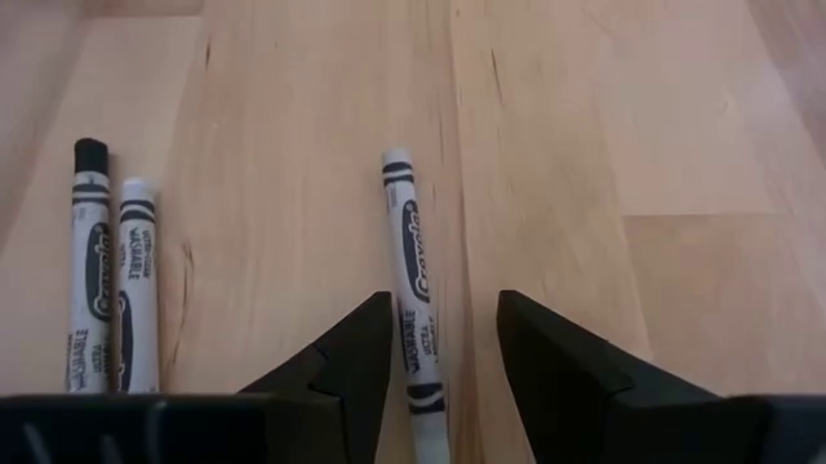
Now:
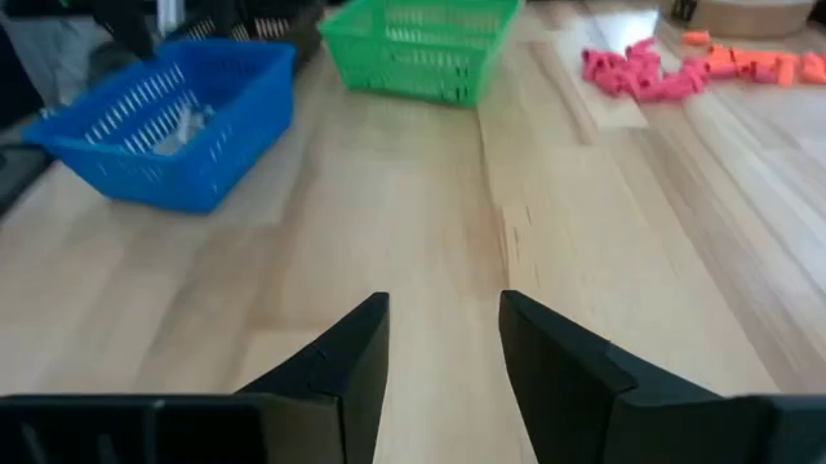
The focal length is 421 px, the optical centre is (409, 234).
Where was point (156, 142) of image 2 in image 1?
out of view
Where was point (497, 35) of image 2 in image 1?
out of view
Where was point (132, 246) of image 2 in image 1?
out of view
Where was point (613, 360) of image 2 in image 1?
on the gripper
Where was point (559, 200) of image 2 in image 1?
out of view
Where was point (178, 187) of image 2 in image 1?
out of view
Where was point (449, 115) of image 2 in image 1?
out of view
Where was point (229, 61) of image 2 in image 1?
out of view
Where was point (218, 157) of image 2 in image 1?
out of view
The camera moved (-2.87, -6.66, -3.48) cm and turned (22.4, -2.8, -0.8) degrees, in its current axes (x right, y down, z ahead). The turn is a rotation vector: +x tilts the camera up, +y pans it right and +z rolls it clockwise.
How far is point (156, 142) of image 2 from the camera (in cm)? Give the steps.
Same point in image 1: out of view, so can't triangulate
Depth ≈ 32.8 cm
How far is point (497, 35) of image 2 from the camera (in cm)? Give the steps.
Same point in image 1: out of view, so can't triangulate
Depth ≈ 33.9 cm
